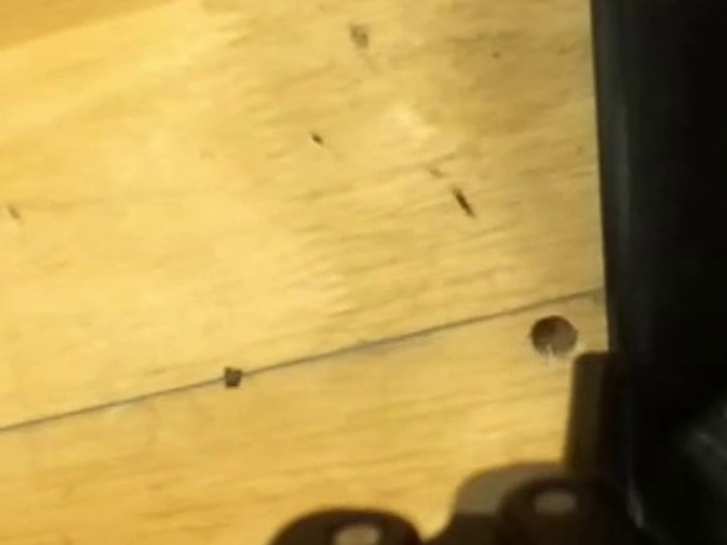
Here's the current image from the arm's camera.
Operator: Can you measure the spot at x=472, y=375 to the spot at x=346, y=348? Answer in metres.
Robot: 0.026
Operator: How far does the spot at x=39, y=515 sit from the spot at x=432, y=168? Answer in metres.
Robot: 0.127
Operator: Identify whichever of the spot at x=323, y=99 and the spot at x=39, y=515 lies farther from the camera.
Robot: spot at x=39, y=515
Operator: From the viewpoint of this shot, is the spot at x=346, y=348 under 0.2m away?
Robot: No
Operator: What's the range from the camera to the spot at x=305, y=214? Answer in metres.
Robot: 0.252
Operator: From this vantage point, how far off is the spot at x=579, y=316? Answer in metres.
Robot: 0.244
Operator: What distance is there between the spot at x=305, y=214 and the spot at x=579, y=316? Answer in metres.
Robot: 0.058
